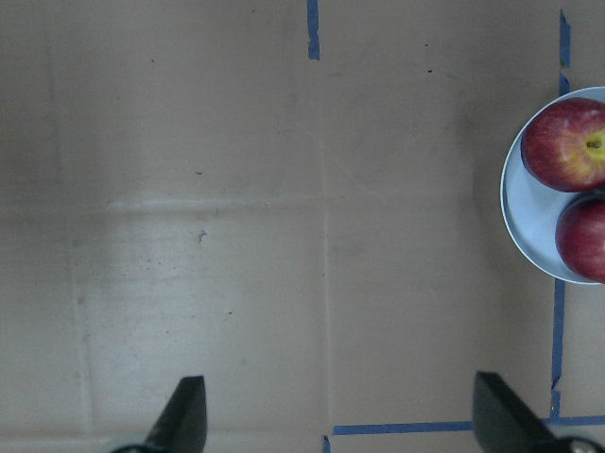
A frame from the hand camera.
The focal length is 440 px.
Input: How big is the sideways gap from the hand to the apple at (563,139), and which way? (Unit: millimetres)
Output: From here, 197 millimetres right.
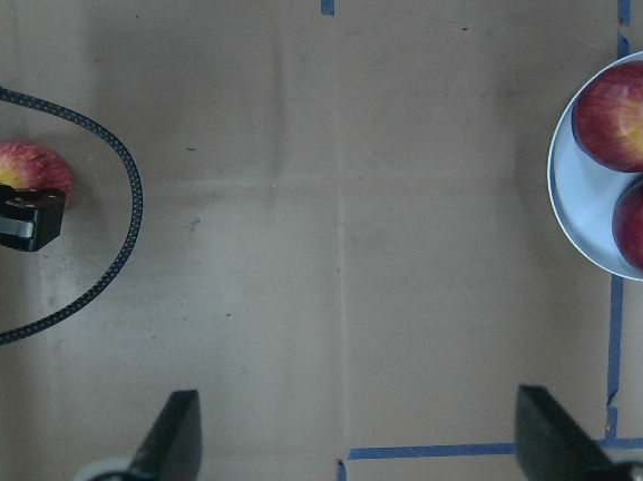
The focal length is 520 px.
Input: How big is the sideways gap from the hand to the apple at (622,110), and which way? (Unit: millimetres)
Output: From here, 197 millimetres right.
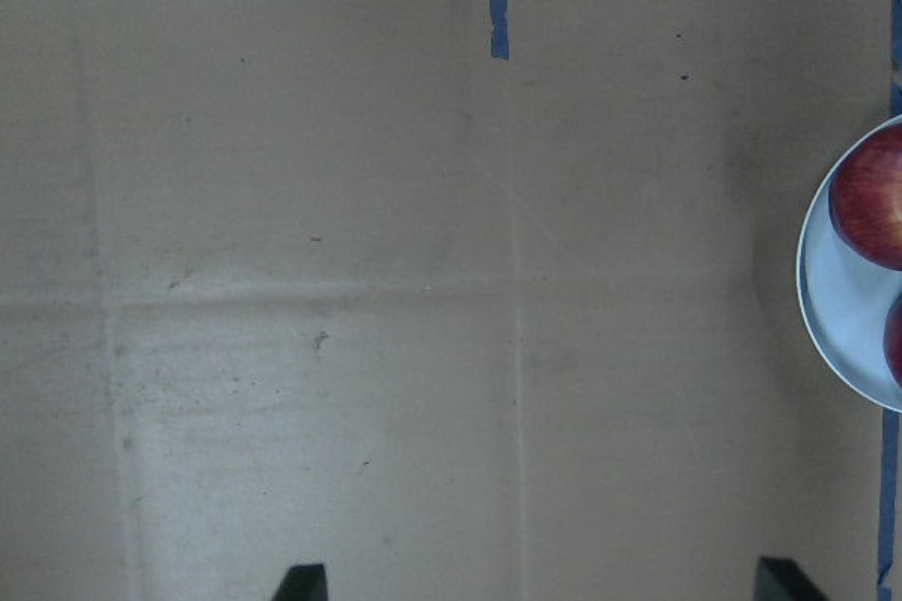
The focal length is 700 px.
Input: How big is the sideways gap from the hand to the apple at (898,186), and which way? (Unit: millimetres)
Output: From here, 197 millimetres right.
